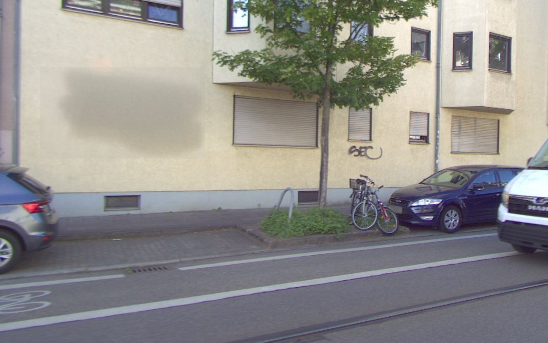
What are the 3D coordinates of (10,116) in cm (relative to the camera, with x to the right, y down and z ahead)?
(-542, -111, 978)

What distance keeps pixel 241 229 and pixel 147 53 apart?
4.69 metres

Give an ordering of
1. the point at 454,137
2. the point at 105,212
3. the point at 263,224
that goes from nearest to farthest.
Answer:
1. the point at 263,224
2. the point at 105,212
3. the point at 454,137

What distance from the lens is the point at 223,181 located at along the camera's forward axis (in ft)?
38.0

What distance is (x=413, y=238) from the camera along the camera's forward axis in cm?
865

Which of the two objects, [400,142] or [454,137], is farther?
[454,137]

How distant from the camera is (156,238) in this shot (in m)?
8.91

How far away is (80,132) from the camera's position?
1035cm

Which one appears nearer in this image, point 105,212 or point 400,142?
point 105,212

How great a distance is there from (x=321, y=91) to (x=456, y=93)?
667cm

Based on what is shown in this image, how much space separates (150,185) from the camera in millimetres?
10881

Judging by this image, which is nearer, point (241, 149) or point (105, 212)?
point (105, 212)

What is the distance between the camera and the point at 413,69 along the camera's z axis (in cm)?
1393

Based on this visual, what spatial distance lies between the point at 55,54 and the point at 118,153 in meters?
2.38

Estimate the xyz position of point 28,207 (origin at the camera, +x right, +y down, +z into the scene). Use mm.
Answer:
(-3468, 492, 6724)

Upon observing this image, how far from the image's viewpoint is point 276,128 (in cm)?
1214

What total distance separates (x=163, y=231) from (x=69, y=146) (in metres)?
2.94

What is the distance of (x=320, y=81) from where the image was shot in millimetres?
9207

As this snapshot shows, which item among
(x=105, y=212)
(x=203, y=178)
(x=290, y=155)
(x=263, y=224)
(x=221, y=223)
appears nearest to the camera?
(x=263, y=224)

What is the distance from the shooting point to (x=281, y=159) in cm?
1219

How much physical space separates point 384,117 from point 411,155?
1653mm

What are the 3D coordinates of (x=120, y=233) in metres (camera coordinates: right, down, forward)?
(-2.97, 1.17, 9.03)

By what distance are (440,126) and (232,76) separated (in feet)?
25.2
